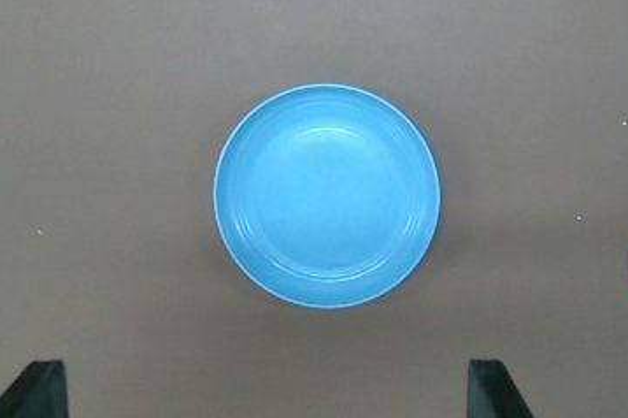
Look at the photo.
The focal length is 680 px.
For the fingertips to be even with the blue plate at (328, 181), the arm must advance 44.5 centimetres.
Aligning the TCP with the blue plate at (328, 181) requires a shift to the right.
